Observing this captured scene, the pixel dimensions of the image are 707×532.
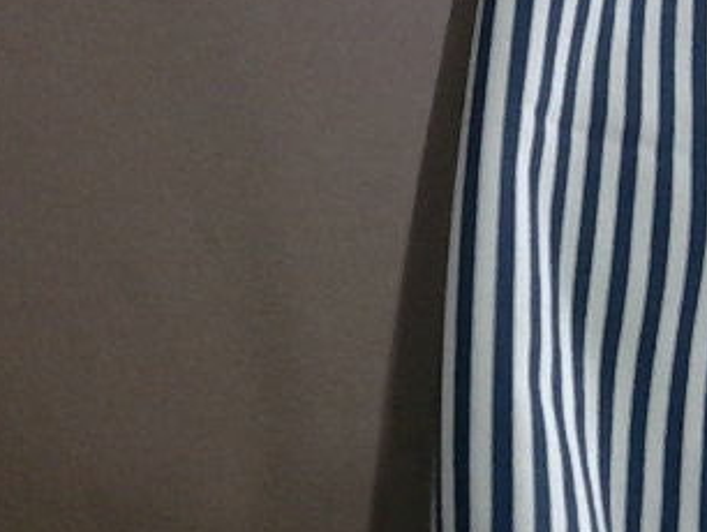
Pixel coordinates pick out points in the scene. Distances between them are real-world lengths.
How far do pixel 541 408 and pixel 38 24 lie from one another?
0.315 feet

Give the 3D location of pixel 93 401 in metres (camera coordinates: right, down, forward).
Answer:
(-0.037, 0.020, 0.162)

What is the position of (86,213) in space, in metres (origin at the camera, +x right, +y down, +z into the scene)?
(-0.039, -0.008, 0.165)

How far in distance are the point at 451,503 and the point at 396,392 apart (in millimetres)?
20

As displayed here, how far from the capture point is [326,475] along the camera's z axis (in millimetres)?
168

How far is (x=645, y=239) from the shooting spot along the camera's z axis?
184 millimetres

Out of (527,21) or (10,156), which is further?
(527,21)

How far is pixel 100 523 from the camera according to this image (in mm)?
160

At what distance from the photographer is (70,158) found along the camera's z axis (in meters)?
0.17

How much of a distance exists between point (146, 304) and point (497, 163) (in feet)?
0.20

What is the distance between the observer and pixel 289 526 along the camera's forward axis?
166mm

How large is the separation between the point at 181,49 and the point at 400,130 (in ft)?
0.12

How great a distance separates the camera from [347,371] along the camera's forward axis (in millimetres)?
171

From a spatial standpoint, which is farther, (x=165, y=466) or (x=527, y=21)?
(x=527, y=21)

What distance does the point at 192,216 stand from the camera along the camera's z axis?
0.552 ft

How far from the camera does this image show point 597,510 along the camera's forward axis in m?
0.17

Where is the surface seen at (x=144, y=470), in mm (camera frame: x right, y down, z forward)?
(-30, 30, 162)

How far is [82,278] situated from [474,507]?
0.221 feet

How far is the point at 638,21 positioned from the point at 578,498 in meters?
0.09

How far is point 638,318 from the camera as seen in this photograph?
183mm
